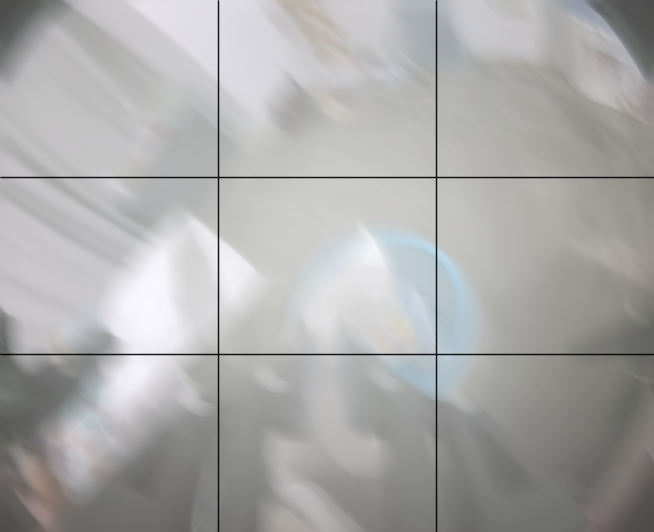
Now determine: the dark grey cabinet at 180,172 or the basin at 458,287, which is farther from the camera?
The dark grey cabinet.

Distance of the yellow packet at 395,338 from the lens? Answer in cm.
41.3 centimeters.

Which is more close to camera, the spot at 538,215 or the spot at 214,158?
The spot at 538,215.

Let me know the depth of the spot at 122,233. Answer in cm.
91.6 centimeters.

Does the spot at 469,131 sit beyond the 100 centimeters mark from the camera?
Nope.

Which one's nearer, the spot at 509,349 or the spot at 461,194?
The spot at 509,349.

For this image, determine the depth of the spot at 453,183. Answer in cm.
55.3 centimeters.

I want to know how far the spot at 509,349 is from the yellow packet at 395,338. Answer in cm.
23.7 centimeters.

